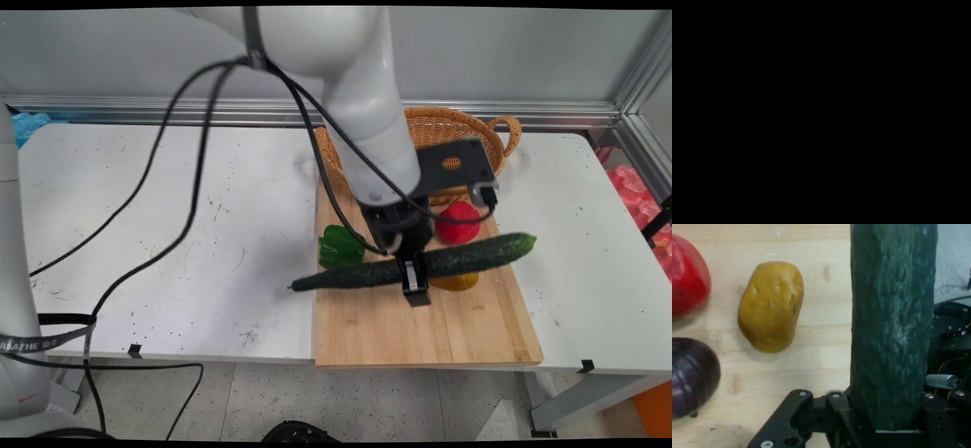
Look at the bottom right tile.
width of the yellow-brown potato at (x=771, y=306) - 5.8cm.
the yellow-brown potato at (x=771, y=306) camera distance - 26.7cm.
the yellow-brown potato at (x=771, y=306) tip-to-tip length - 9.1cm.
